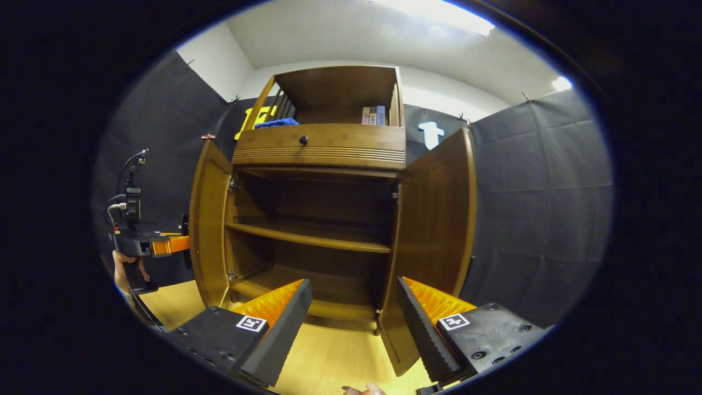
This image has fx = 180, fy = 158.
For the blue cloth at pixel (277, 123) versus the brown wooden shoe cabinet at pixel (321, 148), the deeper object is the blue cloth.
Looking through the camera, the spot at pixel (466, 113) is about 110 cm away.
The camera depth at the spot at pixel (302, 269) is 81 cm.
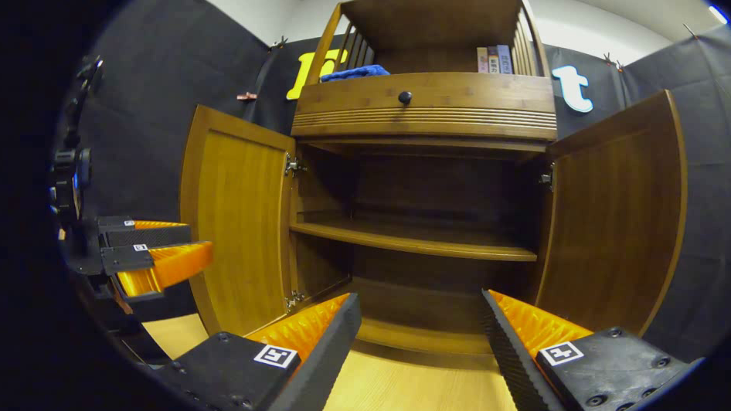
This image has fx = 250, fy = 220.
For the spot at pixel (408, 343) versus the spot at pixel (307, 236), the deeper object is the spot at pixel (307, 236).
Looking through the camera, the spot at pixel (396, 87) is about 45 cm away.
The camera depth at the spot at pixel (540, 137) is 33 cm.
